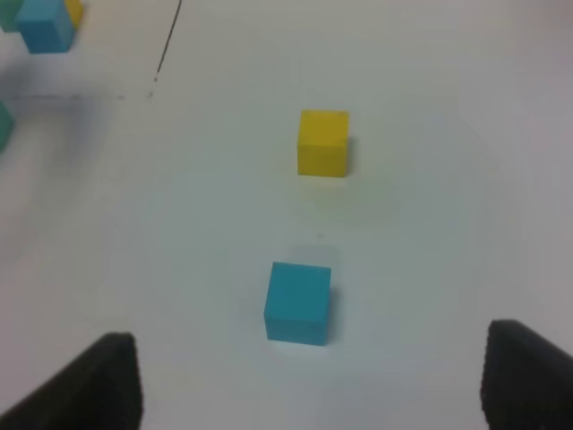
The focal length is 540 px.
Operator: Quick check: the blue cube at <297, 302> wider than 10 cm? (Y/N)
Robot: N
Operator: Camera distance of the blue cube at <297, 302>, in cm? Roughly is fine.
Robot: About 34 cm
